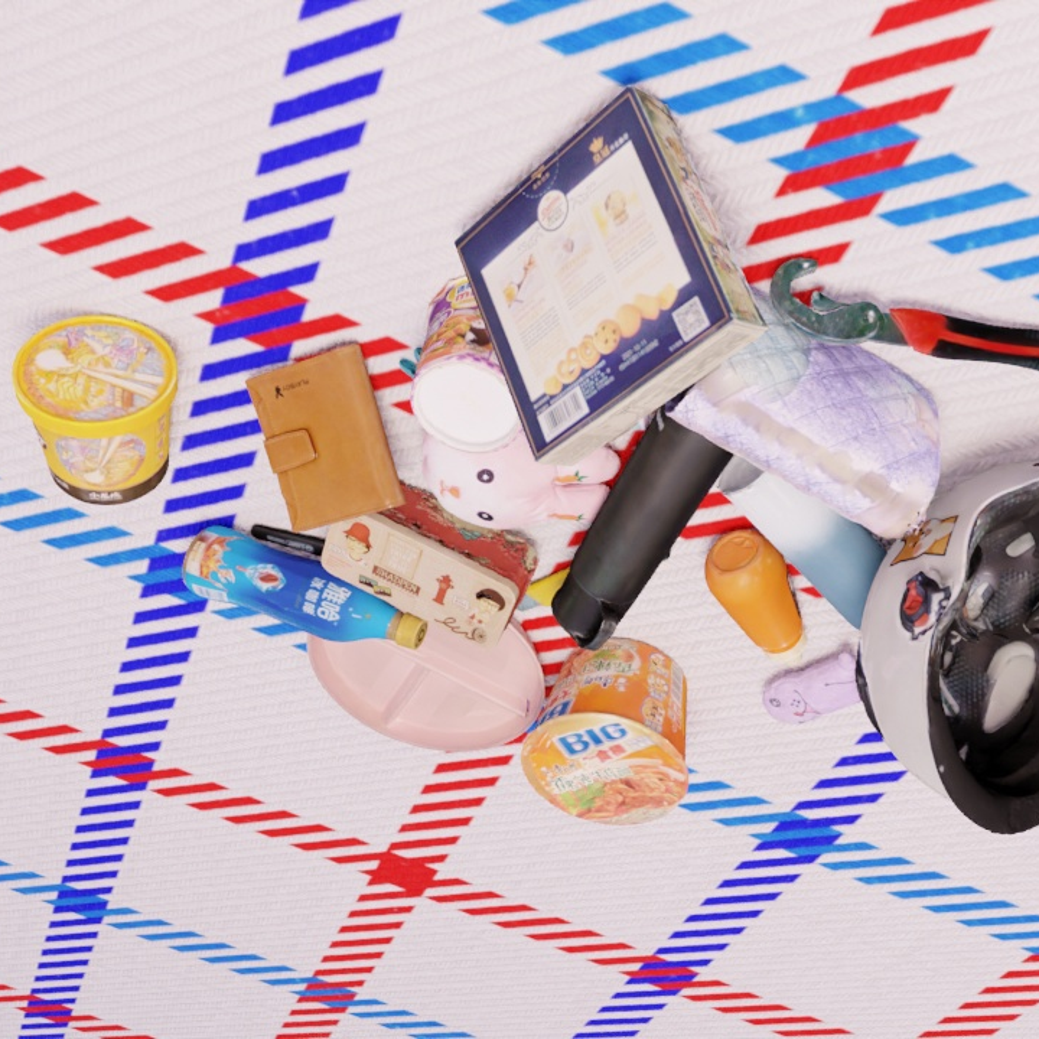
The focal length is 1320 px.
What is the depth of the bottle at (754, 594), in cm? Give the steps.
Edge pixels: (716, 539), (803, 642)
Real size across the view ~ 11.3 cm
Size in pixels = sqrt((803 - 716)**2 + (642 - 539)**2) = 135 px
Depth = focal length * real size / size in pixels = 1320 * 11.3 / 135 = 110.5 cm
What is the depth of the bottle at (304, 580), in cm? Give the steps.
Edge pixels: (186, 551), (423, 639)
Real size across the view ~ 22.1 cm
Size in pixels = sqrt((423 - 186)**2 + (639 - 551)**2) = 253 px
Depth = focal length * real size / size in pixels = 1320 * 22.1 / 253 = 115.3 cm
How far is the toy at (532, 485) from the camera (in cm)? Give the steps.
Edge pixels: (424, 470), (620, 470)
Real size across the view ~ 15.7 cm
Size in pixels = 620 - 424 = 196 px
Depth = focal length * real size / size in pixels = 1320 * 15.7 / 196 = 105.7 cm
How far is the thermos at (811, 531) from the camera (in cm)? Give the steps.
Edge pixels: (735, 456), (870, 589)
Real size across the view ~ 15.1 cm
Size in pixels = sqrt((870 - 735)**2 + (589 - 456)**2) = 190 px
Depth = focal length * real size / size in pixels = 1320 * 15.1 / 190 = 104.9 cm
